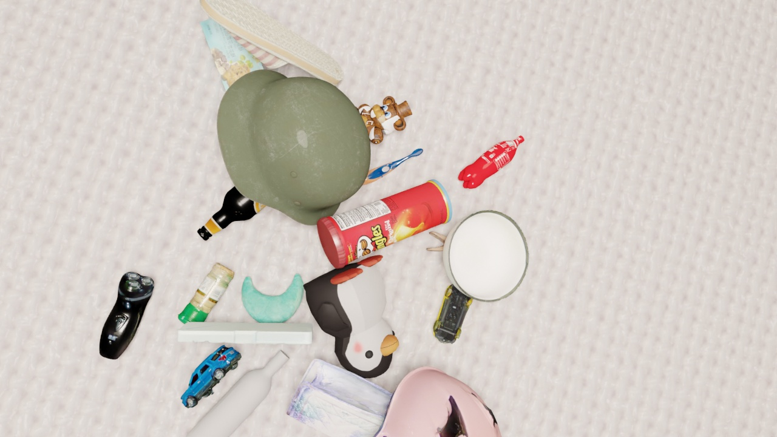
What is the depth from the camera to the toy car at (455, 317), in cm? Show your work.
Opposite edges: (460, 292), (441, 342)
Real size across the line of sight ≈ 9.4 cm
Apparent size = √((460 - 441)² + (342 - 292)²) = 53 px
Focal length ≈ 560 px
Depth = focal length × real size / apparent size = 560 × 9.4 / 53 = 99.3 cm
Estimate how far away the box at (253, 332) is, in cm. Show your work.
Opposite edges: (178, 332), (312, 334)
Real size across the line of sight ≈ 21.1 cm
Apparent size = √((312 - 178)² + (334 - 332)²) = 134 px
Depth = focal length × real size / apparent size = 560 × 21.1 / 134 = 88.2 cm
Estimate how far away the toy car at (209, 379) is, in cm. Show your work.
Opposite edges: (234, 348), (183, 404)
Real size across the line of sight ≈ 12.1 cm
Apparent size = √((234 - 183)² + (404 - 348)²) = 76 px
Depth = focal length × real size / apparent size = 560 × 12.1 / 76 = 89.2 cm
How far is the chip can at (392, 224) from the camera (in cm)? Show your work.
Opposite edges: (321, 246), (449, 201)
Real size across the line of sight ≈ 22.6 cm
Apparent size = √((449 - 321)² + (246 - 201)²) = 136 px
Depth = focal length × real size / apparent size = 560 × 22.6 / 136 = 93.1 cm
